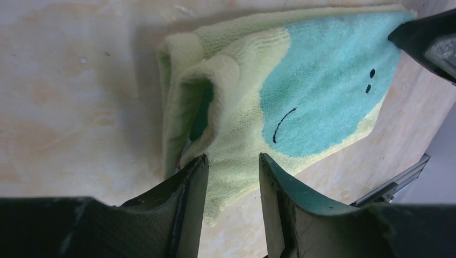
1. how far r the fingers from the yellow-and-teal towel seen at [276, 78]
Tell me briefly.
Approximately 5.8 centimeters.
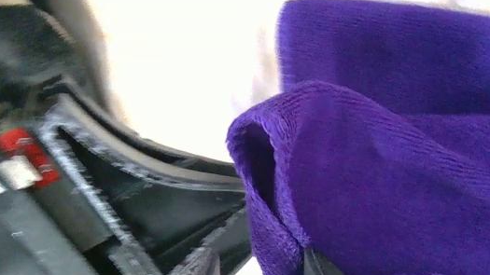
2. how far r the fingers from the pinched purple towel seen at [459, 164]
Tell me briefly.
Approximately 7.5 centimeters.
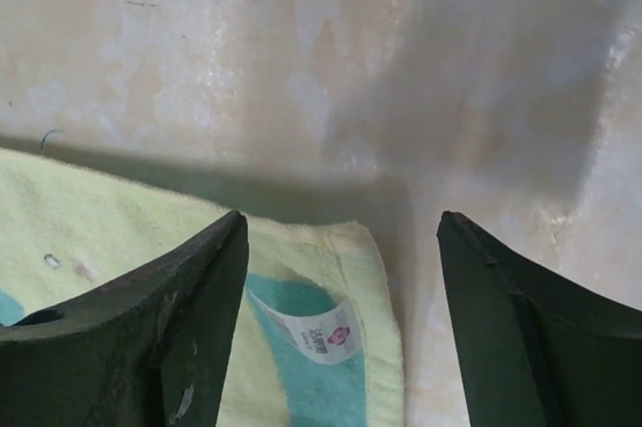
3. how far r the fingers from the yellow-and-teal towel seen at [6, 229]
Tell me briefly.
Approximately 21.1 centimeters.
